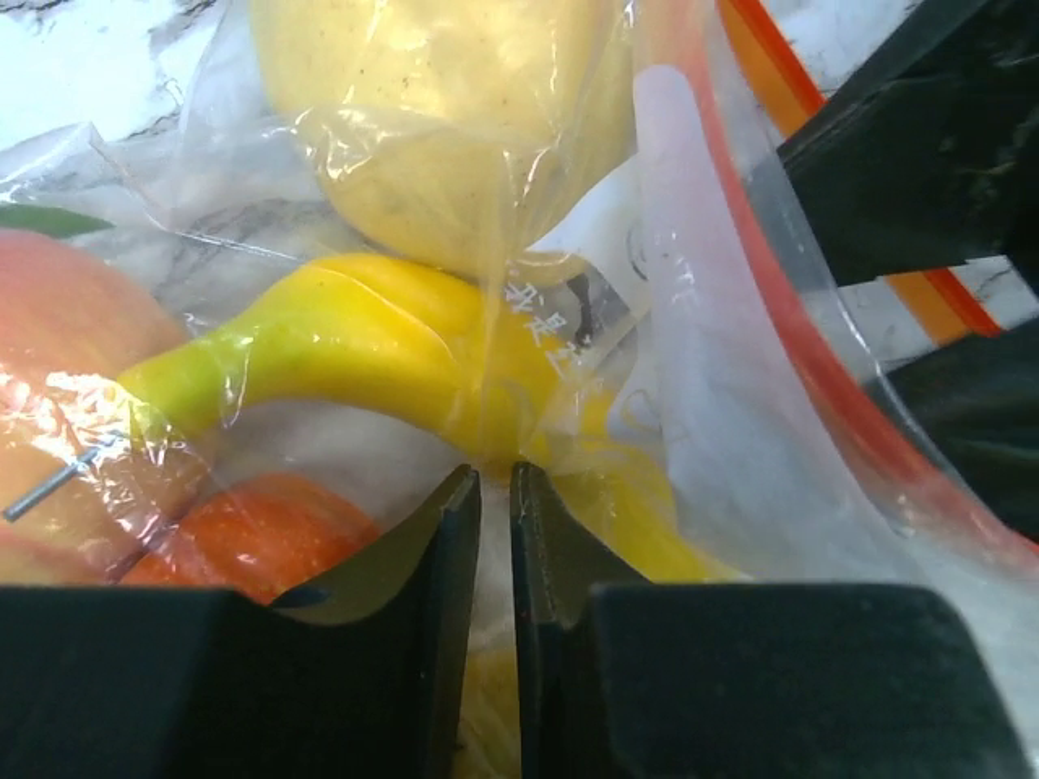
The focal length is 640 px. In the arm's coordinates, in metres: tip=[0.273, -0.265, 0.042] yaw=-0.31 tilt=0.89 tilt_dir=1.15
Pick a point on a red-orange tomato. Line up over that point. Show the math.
Red-orange tomato: pixel (268, 534)
Spot straight below the gripper: (490, 472)
Gap right in the image ~ -0.049 m
Gap up in the image ~ -0.010 m
Image right, in the arm's axes = (cos(yaw), sin(yaw)) = (cos(-0.31), sin(-0.31)) = (0.952, -0.305)
Image up, in the arm's axes = (-sin(yaw), cos(yaw)) = (0.305, 0.952)
Move = gap right * image right + gap up * image up = -0.049 * (0.952, -0.305) + (-0.010) * (0.305, 0.952) = (-0.050, 0.005) m
Target = tip + move = (0.273, -0.265) + (-0.050, 0.005) = (0.223, -0.260) m
Distance to move = sqrt((-0.050)**2 + 0.005**2) = 0.050 m
Already lined up (within 0.02 m)? 0.050 >= 0.02, so no
